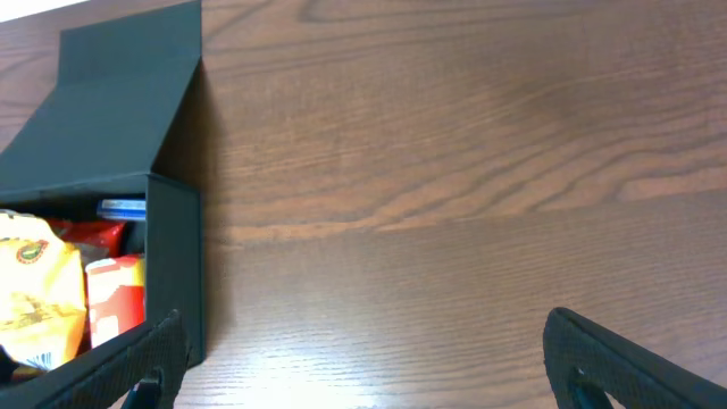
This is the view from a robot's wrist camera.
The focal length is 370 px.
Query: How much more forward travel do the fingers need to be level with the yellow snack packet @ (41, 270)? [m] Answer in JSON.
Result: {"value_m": 0.201}
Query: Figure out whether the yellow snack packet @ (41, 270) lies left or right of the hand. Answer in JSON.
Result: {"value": "left"}
